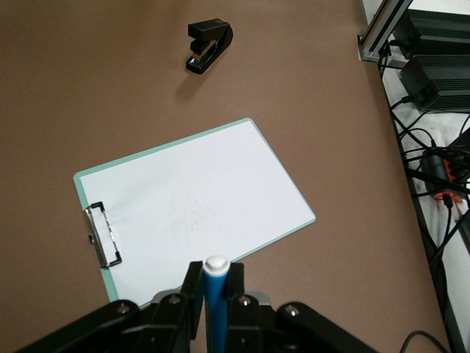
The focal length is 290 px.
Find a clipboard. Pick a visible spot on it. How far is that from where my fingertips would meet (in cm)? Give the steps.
Where the fingertips would meet: at (218, 281), depth ≈ 16.4 cm
Clipboard: at (194, 198), depth ≈ 43.2 cm
Forward = object depth - fingertip depth = 43.2 - 16.4 = 26.8 cm
Right of the fingertips ≈ -5.3 cm
Down from the fingertips ≈ -2.9 cm
Total distance = sqrt(forward^2 + right^2 + down^2) = sqrt(26.8^2 + (-5.3)^2 + (-2.9)^2) = 27.5 cm
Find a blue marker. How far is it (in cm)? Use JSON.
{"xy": [216, 266], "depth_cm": 14.5}
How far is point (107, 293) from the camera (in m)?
0.353
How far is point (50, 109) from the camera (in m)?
0.479
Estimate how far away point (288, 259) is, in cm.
40.6
